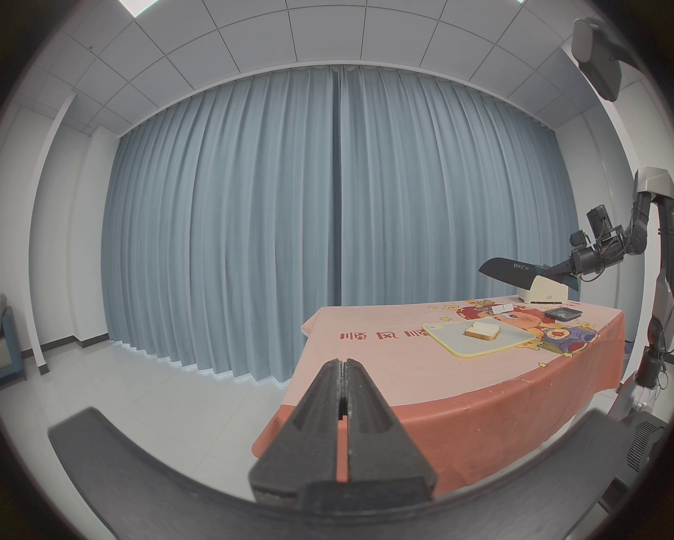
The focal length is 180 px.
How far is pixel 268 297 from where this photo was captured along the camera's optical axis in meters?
1.227

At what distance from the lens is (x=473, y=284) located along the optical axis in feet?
3.945

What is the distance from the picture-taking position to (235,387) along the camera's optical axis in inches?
44.23

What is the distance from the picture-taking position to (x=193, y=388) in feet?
3.291

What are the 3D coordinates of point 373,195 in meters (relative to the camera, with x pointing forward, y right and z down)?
(1.188, 0.257, -0.501)

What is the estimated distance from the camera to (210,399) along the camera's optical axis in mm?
937

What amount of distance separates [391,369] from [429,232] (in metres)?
1.175

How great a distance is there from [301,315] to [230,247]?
71.2 cm

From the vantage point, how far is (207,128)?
1187 millimetres

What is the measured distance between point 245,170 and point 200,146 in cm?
61.2

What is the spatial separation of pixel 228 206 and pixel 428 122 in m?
1.758

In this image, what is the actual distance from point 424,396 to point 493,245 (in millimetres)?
1572

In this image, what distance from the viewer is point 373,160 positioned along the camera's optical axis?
1.194 m

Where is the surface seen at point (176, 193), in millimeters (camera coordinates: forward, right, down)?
(1195, -1381, -655)

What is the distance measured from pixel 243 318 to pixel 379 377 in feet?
4.103

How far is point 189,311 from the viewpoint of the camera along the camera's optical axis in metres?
1.217

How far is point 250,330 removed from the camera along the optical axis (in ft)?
3.991

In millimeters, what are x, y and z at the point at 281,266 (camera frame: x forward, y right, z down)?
(1227, -371, -15)
